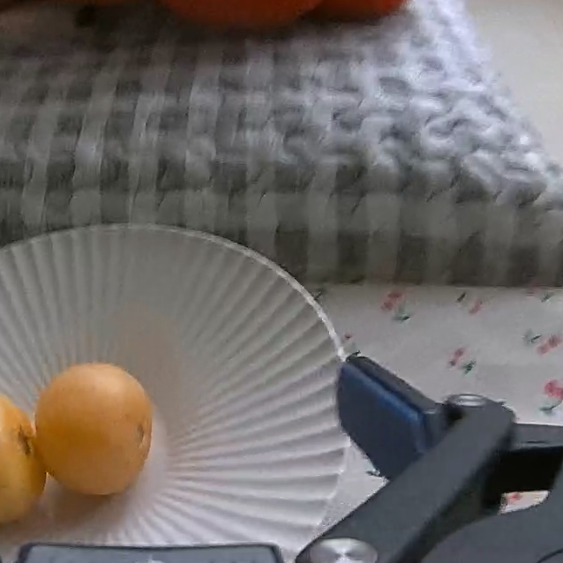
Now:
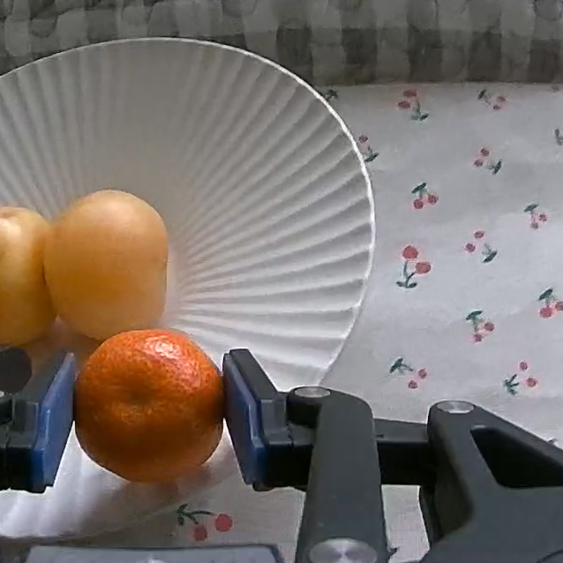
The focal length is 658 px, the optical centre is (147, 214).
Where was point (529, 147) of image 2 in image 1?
[500, 349]
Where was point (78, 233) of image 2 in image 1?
[82, 411]
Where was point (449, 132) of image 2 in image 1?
[428, 334]
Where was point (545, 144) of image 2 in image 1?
[516, 345]
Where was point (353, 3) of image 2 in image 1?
[349, 208]
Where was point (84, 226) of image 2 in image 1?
[89, 405]
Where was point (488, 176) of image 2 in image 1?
[460, 376]
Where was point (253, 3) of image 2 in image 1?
[257, 200]
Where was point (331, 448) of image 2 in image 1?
on the gripper
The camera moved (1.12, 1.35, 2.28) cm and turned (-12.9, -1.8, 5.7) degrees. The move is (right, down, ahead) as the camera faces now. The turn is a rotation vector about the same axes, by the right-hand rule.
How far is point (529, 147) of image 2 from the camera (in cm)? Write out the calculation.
Same point in image 1: (500, 349)
Lens distortion: too large to triangulate
Estimated depth ≈ 24.7 cm
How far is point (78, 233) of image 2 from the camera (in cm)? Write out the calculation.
Same point in image 1: (82, 411)
Lens distortion: too large to triangulate
Estimated depth ≈ 21.4 cm
